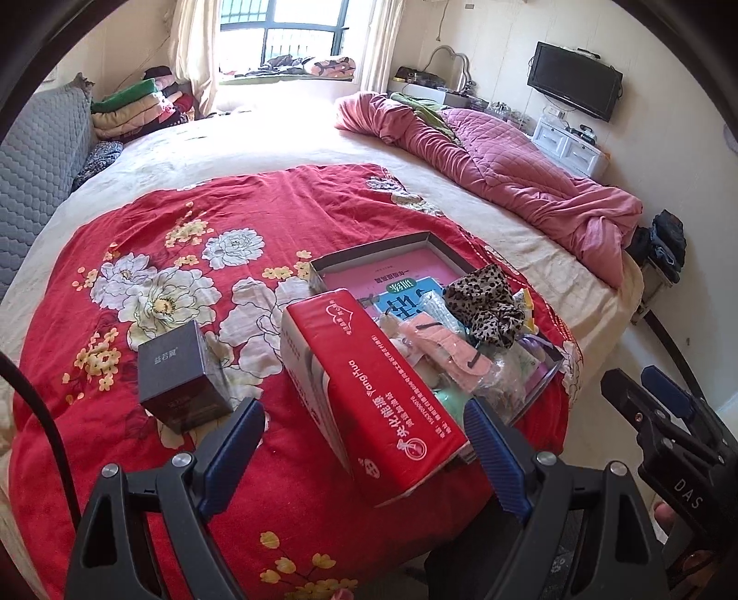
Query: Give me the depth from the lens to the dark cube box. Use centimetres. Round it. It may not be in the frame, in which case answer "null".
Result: 20
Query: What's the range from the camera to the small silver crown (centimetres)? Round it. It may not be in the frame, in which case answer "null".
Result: null
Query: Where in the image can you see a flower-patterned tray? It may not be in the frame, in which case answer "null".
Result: null
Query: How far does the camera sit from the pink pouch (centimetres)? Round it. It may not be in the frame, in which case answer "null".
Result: 25
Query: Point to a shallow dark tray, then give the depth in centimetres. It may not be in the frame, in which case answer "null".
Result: <392, 247>, 44 centimeters
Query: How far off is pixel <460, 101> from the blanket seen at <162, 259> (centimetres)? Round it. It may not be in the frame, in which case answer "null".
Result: 286
